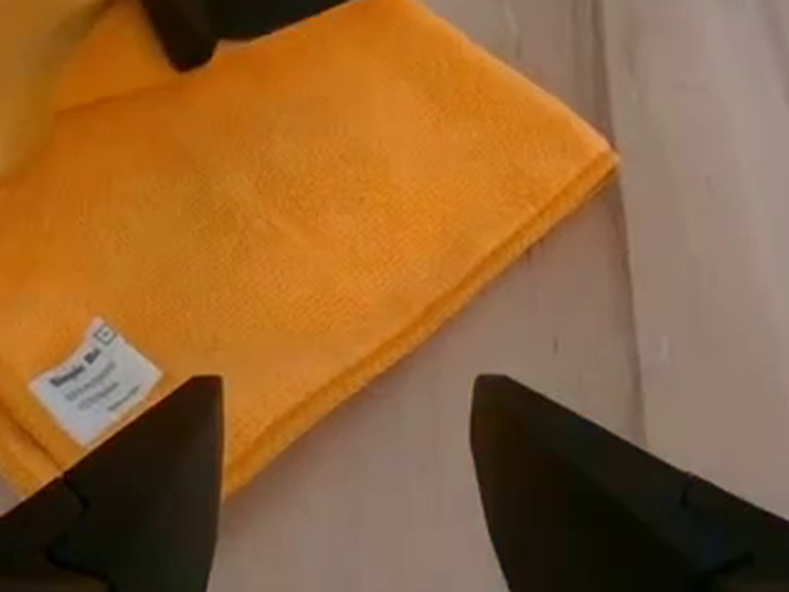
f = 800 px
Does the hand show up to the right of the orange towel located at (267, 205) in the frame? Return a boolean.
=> True
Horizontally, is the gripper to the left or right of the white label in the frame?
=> Right.
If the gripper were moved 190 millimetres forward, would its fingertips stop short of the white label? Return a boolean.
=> False
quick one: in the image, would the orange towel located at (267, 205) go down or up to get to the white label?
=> Down.
